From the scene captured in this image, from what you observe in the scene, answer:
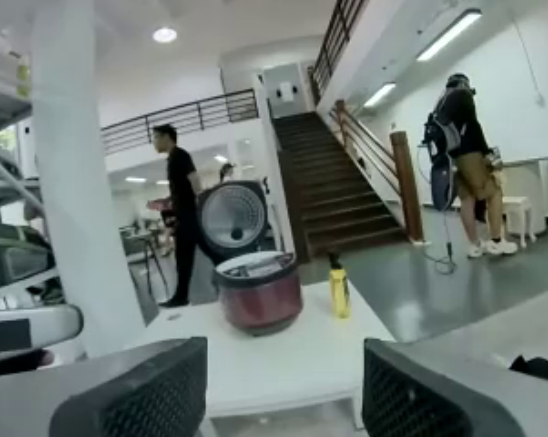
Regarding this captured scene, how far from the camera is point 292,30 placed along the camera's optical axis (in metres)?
5.729

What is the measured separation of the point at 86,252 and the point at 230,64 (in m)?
6.402

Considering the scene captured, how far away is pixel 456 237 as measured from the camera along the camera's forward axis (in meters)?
2.719

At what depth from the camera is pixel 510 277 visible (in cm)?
155.4

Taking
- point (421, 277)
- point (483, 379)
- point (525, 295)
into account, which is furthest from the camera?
point (421, 277)

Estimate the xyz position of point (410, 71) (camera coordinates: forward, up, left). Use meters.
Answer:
(3.807, 2.352, -2.194)

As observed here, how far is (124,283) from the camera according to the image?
1.231 m

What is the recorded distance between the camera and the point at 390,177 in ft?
11.335

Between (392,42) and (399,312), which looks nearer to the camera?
(399,312)

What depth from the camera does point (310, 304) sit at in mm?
914

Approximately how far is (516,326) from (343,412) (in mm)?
1072

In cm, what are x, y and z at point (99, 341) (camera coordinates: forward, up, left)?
(106.8, -55.9, 78.8)

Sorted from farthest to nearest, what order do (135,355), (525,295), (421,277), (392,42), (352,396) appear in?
(392,42) → (421,277) → (525,295) → (352,396) → (135,355)

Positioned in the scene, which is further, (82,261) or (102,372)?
(82,261)

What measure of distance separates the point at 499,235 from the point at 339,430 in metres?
1.976

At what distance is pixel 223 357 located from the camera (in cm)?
69.1

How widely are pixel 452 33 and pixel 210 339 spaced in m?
3.500

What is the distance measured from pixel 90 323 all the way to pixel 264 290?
926 mm

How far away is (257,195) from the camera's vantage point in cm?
101.2

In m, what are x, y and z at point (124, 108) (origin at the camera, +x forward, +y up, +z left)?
(6.040, 2.712, 3.713)

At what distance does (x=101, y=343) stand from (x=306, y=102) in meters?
6.576

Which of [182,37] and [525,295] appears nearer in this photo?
[525,295]

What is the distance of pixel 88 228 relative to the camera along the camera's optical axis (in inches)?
40.92
